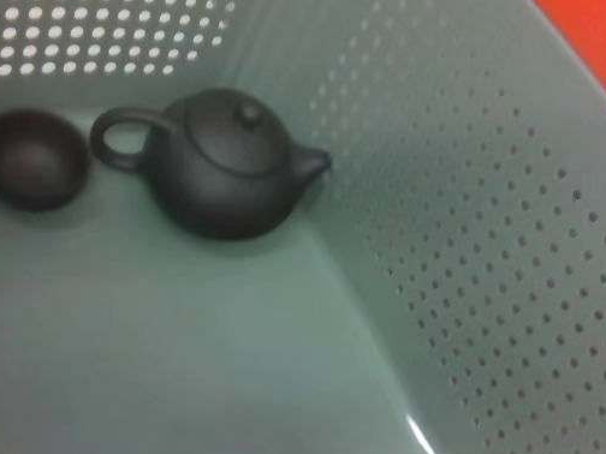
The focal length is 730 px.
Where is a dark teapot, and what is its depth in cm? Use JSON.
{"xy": [220, 161], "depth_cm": 33.6}
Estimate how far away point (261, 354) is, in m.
0.347
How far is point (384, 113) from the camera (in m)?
0.336
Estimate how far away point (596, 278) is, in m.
0.273
